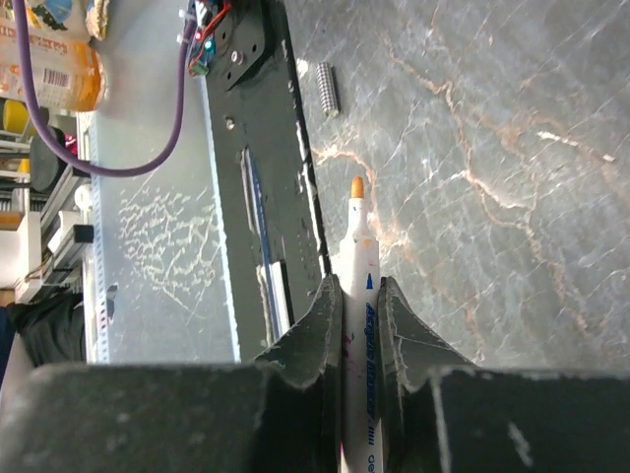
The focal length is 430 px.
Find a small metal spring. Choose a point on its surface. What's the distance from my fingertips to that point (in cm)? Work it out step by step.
Where the fingertips would meet: at (364, 286), depth ≈ 15.0 cm
Small metal spring: at (329, 98), depth ≈ 27.0 cm
Forward = object depth - fingertip depth = 27.0 - 15.0 = 12.0 cm
Right of the fingertips ≈ -2.4 cm
Down from the fingertips ≈ -10.5 cm
Distance = √(forward² + right² + down²) = √(12.0² + (-2.4)² + (-10.5)²) = 16.1 cm
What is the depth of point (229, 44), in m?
0.358
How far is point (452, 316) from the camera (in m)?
0.212
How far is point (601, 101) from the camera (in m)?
0.168
